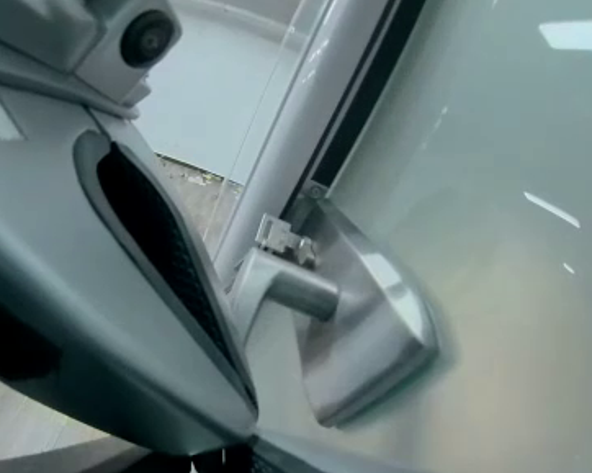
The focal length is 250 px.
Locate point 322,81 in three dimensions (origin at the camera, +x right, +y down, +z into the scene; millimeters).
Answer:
(26, -121, 197)

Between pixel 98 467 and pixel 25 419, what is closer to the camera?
pixel 98 467

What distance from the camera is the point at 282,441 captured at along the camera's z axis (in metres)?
0.055

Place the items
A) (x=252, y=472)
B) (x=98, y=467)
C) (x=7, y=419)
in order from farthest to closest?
(x=7, y=419) > (x=252, y=472) > (x=98, y=467)

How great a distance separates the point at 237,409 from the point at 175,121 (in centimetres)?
443.9

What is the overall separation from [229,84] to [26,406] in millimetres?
4350

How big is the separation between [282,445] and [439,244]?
92mm

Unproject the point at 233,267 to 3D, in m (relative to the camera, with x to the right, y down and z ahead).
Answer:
(-0.061, 0.030, 0.242)

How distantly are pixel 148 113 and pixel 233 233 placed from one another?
4379 mm

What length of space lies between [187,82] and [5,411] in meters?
4.345

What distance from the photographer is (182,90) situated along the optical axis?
11.367ft

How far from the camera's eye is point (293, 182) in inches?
8.56

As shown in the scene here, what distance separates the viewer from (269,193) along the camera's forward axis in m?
0.223

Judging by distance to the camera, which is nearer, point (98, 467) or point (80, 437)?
point (98, 467)

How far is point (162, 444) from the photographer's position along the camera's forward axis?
51mm

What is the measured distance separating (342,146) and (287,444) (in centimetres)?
20.7

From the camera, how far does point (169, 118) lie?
359.0 centimetres

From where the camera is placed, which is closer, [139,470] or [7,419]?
[139,470]

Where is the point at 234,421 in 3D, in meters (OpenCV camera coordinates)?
(-0.017, 0.060, 0.065)

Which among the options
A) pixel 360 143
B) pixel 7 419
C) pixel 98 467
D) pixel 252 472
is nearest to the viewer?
pixel 98 467

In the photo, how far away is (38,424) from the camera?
38.7 centimetres

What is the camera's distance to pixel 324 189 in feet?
0.733

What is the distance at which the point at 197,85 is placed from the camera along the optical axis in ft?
11.448
